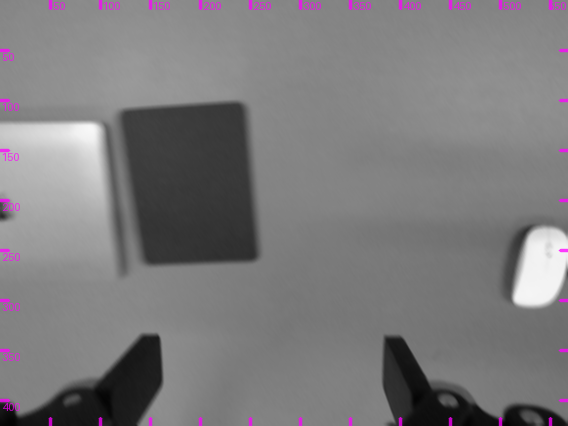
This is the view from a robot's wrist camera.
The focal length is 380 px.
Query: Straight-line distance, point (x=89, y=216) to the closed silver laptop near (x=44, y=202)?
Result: About 6.0 centimeters
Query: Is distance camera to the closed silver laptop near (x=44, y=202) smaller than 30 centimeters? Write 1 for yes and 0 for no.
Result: 0
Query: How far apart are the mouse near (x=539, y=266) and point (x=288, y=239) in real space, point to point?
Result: About 32.6 centimeters
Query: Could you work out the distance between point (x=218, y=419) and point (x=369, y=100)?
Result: About 51.4 centimeters
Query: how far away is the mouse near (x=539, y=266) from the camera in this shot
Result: About 47.4 centimeters
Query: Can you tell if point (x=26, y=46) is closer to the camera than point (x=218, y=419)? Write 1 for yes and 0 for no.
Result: 1
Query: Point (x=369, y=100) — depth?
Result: About 45.8 centimeters
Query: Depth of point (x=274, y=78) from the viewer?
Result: About 45.7 centimeters
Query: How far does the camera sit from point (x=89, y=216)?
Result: About 50.0 centimeters
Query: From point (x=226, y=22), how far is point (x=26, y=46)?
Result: About 24.4 centimeters
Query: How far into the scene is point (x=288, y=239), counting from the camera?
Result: About 50.6 centimeters
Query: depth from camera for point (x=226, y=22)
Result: About 44.5 centimeters
